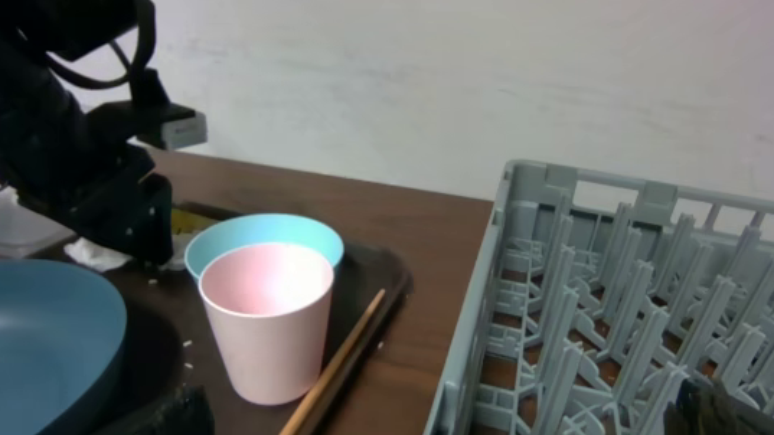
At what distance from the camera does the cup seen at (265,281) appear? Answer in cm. 30.3 centimetres
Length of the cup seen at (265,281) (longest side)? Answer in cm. 9.9 centimetres
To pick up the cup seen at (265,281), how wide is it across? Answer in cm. 6.2 centimetres
